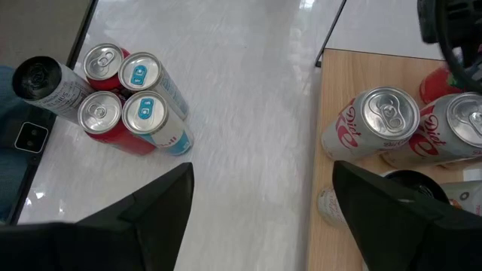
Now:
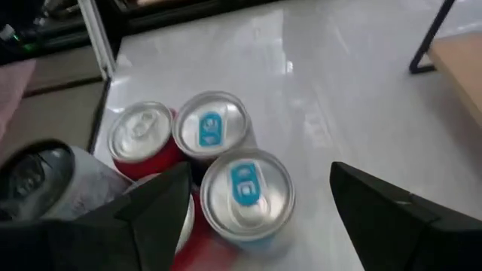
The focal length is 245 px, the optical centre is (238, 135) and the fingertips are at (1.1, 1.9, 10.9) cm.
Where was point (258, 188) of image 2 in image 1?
[151, 111]
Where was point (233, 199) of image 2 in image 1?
[137, 114]
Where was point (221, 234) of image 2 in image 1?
[128, 129]
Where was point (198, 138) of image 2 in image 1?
[131, 78]
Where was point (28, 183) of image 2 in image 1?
[35, 79]
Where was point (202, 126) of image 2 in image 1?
[135, 72]
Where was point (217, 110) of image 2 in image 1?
[146, 64]
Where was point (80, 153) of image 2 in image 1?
[66, 69]
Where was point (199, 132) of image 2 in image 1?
[133, 74]
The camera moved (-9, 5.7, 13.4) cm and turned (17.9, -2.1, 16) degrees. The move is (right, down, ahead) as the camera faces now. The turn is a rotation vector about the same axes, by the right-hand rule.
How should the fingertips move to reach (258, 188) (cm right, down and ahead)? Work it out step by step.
Same point in image 1: (151, 111)
Lens distortion: small
With the camera's turn undone = (151, 111) rotated by (-17.9, 2.1, -16) degrees = (166, 212)
Parallax in x = 166 − 258 = -92 px
Pixels from centre = 166 − 238 = -72 px
Depth = (focal length × move right − pixels from centre × move ahead) ÷ parallax = (245 × (-9) − (-72) × 13.4) ÷ (-92) = (-2205 − (-964.8)) ÷ (-92) = -1240.2 ÷ (-92) = 13.5 cm
Right of the camera = (x − centre x) × depth ÷ focal length = (258 − 238) × 13.5 ÷ 245 = 1.1 cm
Down from the camera = (y − centre y) × depth ÷ focal length = (188 − 135) × 13.5 ÷ 245 = 2.9 cm
From the fingertips = (right, down, depth) − fingertips = (1.1, 2.9, 13.5) − (1.1, 1.9, 10.9) = (0.0, 1.0, 2.6) cm
If I closed now, would that point be between the fingertips? no
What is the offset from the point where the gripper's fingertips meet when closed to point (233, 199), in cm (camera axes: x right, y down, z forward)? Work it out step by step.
Same point in image 1: (137, 114)
Lens distortion: small
With the camera's turn undone = (137, 114) rotated by (-17.9, 2.1, -16) degrees = (152, 219)
Parallax in x = 152 − 233 = -81 px
Pixels from centre = 152 − 238 = -86 px
Depth = (focal length × move right − pixels from centre × move ahead) ÷ parallax = (245 × (-9) − (-86) × 13.4) ÷ (-81) = (-2205 − (-1152.4)) ÷ (-81) = -1052.6 ÷ (-81) = 13.0 cm
Right of the camera = (x − centre x) × depth ÷ focal length = (233 − 238) × 13.0 ÷ 245 = -0.3 cm
Down from the camera = (y − centre y) × depth ÷ focal length = (199 − 135) × 13.0 ÷ 245 = 3.4 cm
From the fingertips = (right, down, depth) − fingertips = (-0.3, 3.4, 13.0) − (1.1, 1.9, 10.9) = (-1.4, 1.5, 2.1) cm
If I closed now, would that point be between the fingertips? no
